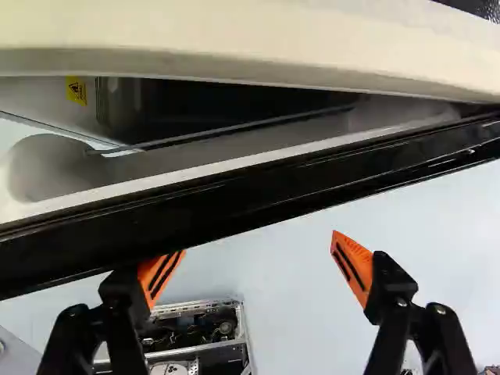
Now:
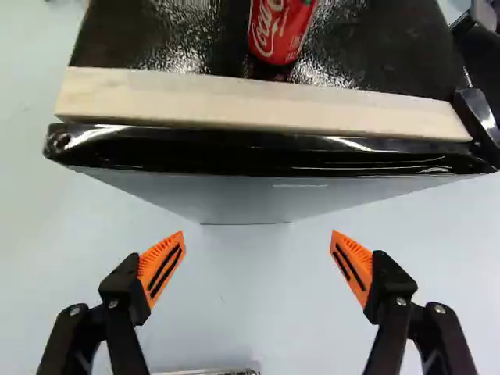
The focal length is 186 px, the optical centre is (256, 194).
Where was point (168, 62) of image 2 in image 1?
out of view
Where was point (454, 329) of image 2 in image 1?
on the gripper
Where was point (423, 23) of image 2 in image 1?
out of view
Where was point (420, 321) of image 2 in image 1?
on the gripper
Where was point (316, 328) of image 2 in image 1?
[295, 266]
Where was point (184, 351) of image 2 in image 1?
[175, 287]
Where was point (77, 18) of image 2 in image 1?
out of view
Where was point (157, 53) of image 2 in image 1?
out of view
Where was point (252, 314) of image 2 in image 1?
[237, 256]
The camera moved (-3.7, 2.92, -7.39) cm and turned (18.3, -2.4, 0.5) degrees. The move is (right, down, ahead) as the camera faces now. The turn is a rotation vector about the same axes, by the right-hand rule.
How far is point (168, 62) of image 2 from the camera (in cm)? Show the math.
Same point in image 1: out of view, so can't triangulate
Depth ≈ 16.7 cm
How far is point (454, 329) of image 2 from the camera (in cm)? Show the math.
Same point in image 1: it moves with the camera, so can't triangulate
Depth ≈ 8.8 cm
